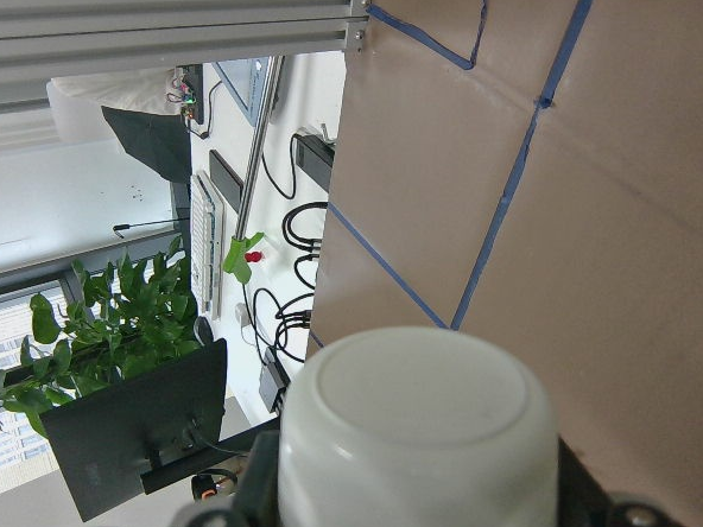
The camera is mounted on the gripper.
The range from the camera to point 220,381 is 1085 millimeters.
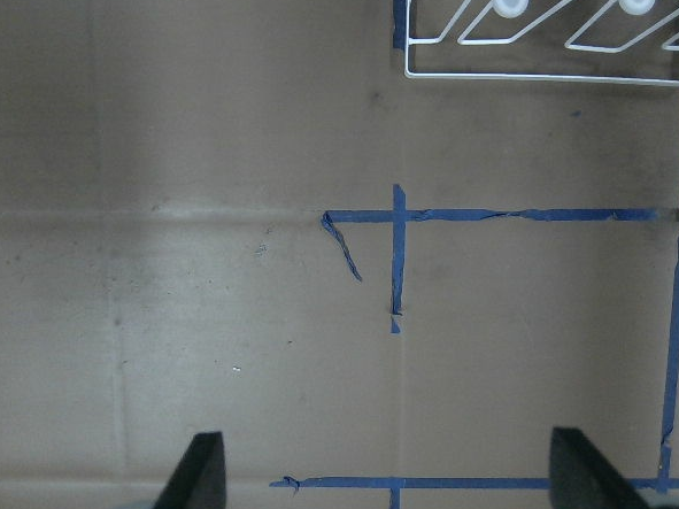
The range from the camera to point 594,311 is 455 millimeters.
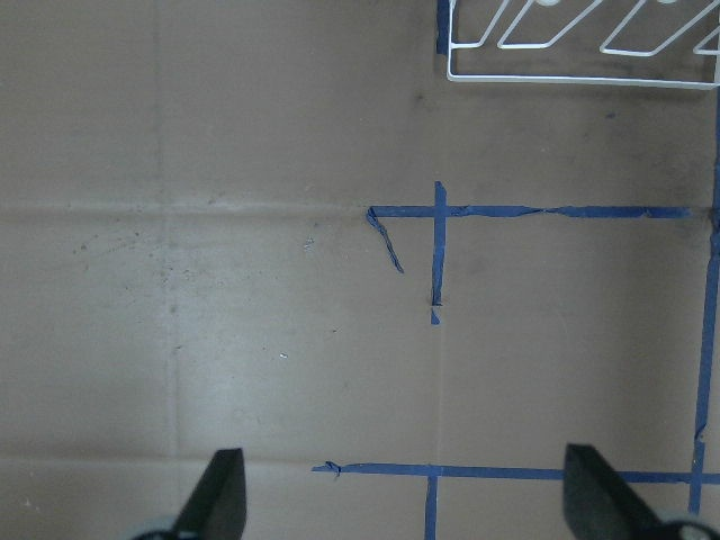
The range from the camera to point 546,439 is 478 millimeters.
